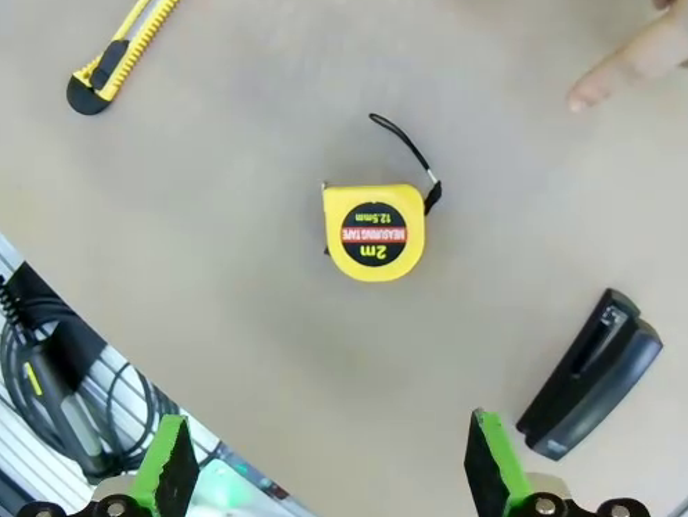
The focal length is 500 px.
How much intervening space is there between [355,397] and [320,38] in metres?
0.238

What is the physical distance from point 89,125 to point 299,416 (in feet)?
0.833

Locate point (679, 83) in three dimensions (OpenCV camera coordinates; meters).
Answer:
(0.233, -0.121, 0.280)

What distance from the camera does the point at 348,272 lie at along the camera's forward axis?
30.1 centimetres

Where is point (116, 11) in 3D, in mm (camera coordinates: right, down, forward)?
(-154, -170, 292)

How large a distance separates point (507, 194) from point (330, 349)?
0.505 feet

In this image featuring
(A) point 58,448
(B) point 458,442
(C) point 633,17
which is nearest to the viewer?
(C) point 633,17

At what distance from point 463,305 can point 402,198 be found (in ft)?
0.277

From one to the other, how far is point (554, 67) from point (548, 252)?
0.120 metres

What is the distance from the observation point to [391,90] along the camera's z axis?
0.971 feet

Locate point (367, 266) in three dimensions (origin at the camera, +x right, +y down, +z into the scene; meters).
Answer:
(0.014, 0.005, 0.299)

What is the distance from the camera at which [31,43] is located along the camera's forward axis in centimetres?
29.8

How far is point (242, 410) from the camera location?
34.7cm

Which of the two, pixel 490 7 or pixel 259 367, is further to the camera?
pixel 259 367

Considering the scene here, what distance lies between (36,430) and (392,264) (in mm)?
512

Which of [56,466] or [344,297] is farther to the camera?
[56,466]

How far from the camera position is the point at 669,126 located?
287 mm

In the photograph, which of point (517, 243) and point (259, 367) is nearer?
point (517, 243)

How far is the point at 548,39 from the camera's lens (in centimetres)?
28.2

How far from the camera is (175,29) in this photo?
0.963 ft

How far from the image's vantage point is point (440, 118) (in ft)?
0.976

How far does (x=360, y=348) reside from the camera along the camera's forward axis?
1.087 feet

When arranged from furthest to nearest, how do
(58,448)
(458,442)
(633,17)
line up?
(58,448) > (458,442) > (633,17)
